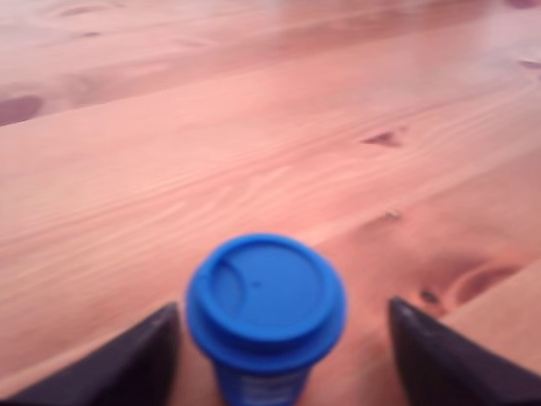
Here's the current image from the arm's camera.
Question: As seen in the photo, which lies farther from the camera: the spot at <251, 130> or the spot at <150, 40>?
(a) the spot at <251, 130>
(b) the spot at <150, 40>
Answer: b

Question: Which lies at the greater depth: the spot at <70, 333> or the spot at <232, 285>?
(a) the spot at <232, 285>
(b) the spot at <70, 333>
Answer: b

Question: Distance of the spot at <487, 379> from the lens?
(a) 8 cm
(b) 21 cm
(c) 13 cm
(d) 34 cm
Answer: a

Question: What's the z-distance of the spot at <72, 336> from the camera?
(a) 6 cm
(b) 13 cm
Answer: b

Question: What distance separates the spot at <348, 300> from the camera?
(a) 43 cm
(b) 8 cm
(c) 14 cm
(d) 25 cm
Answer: c

